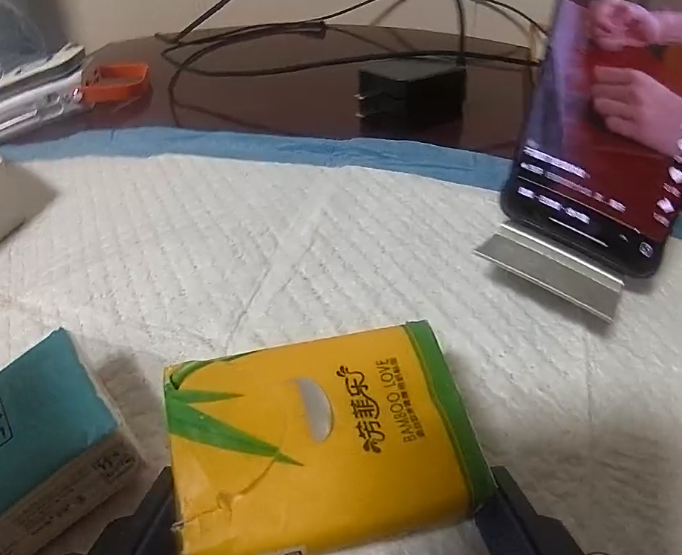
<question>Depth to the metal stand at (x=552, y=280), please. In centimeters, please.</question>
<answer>15.8 cm</answer>
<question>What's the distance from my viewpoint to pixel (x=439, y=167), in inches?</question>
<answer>9.4 in</answer>
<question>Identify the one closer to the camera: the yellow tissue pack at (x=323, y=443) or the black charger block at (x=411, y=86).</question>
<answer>the yellow tissue pack</answer>
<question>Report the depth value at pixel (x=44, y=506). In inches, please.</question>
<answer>3.6 in</answer>
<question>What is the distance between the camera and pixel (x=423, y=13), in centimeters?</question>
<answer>52.8 cm</answer>
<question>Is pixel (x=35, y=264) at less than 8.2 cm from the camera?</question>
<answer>no</answer>
